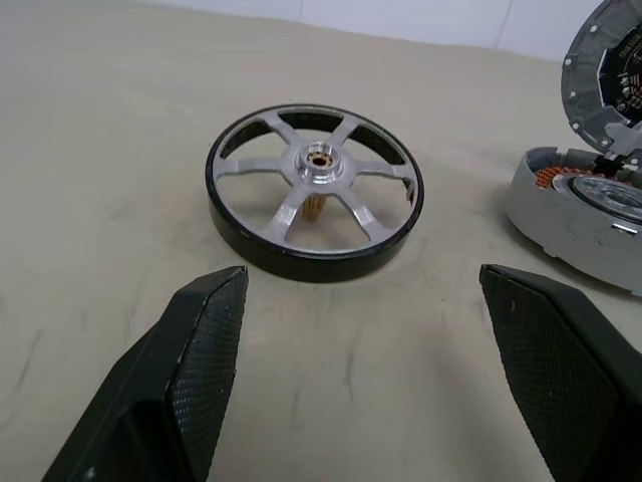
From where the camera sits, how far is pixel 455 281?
15.0 centimetres

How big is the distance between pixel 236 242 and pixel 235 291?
42mm

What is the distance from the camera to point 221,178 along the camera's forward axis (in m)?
0.145

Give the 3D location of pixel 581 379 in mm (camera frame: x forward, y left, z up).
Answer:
(63, -42, -21)

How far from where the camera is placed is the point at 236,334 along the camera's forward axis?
0.095m

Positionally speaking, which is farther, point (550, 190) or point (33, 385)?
point (550, 190)

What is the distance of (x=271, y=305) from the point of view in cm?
12.7

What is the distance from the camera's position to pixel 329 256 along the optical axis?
130mm

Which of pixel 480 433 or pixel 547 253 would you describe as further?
pixel 547 253

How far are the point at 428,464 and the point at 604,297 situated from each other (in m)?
0.114

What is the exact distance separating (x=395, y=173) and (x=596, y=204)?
0.087 metres

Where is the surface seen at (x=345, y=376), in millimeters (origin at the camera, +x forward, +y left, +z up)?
(109, -6, -36)

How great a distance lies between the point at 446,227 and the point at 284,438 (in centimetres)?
12.1

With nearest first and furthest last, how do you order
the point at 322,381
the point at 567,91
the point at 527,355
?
1. the point at 527,355
2. the point at 322,381
3. the point at 567,91

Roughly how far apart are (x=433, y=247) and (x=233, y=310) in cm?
10.0

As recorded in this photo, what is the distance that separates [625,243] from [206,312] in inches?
6.06

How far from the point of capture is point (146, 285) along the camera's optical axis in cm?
12.1

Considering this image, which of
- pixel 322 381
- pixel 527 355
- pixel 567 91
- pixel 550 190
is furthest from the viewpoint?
pixel 567 91

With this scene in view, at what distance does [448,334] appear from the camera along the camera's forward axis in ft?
0.416

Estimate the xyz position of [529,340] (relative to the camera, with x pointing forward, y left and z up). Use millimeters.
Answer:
(79, -41, -19)

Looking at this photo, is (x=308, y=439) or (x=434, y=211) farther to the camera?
(x=434, y=211)

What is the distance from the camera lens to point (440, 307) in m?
0.137

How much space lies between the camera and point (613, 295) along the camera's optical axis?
0.525ft
